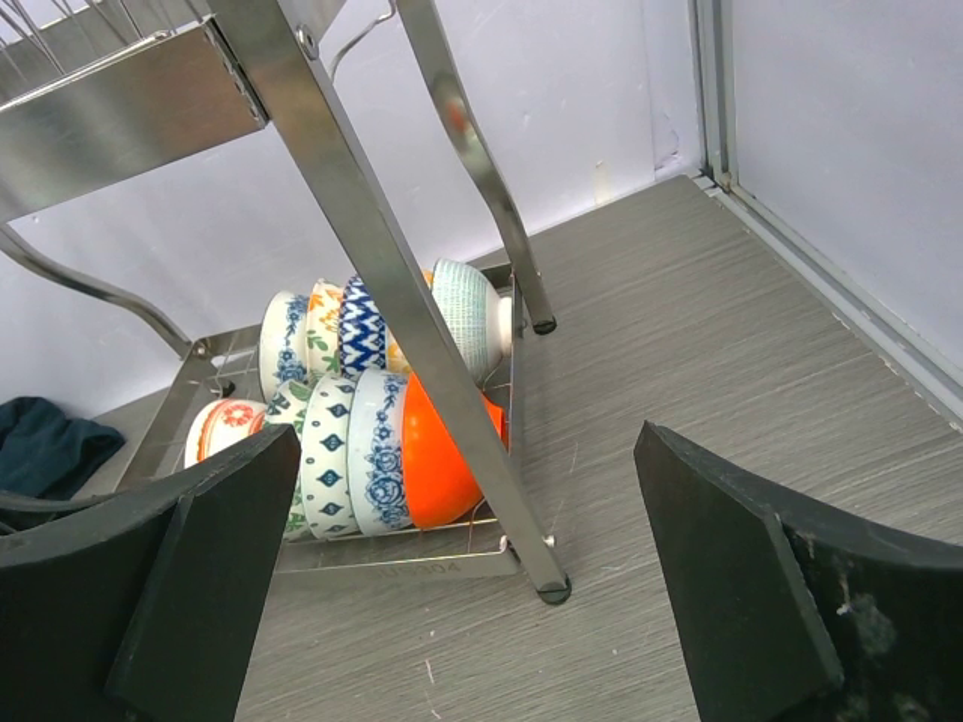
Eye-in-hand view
For alignment with the plain orange bowl @ (443, 492), the direction of travel is left.
To be level with the plain orange bowl @ (443, 492), the gripper must still advance 0.09 m.
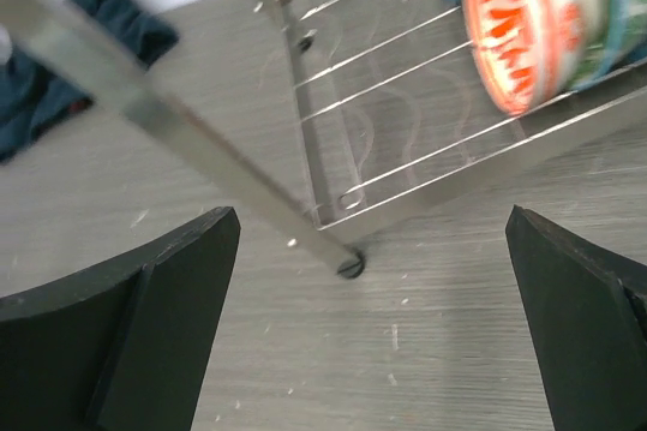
For alignment with the orange-and-white patterned bowl @ (543, 7), the direction of travel is right.
To be level with the orange-and-white patterned bowl @ (543, 7), the gripper must still advance 0.14 m.
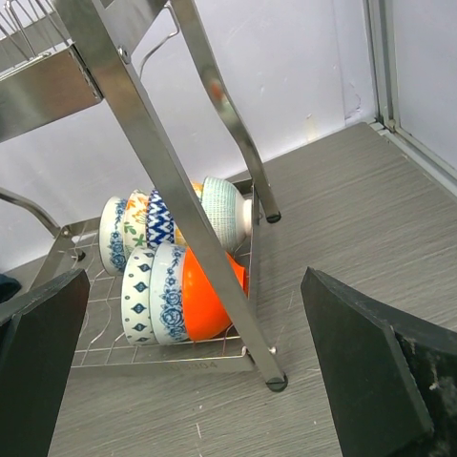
For alignment with the plain orange bowl @ (207, 320), the direction of travel is right.
To be level with the plain orange bowl @ (207, 320), the gripper must still advance 0.09 m.
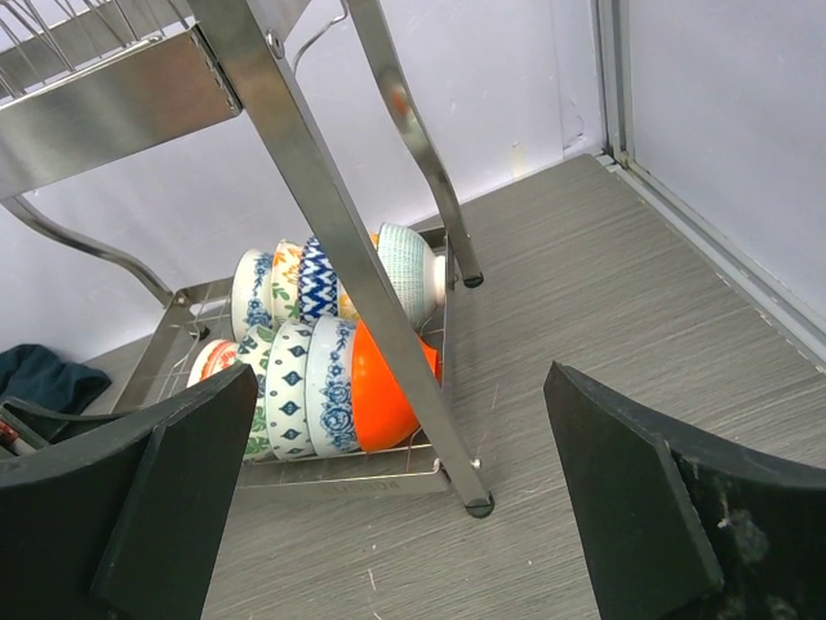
For alignment with the plain orange bowl @ (385, 420), the direction of travel is left.
To be level with the plain orange bowl @ (385, 420), the gripper must still advance 0.09 m.
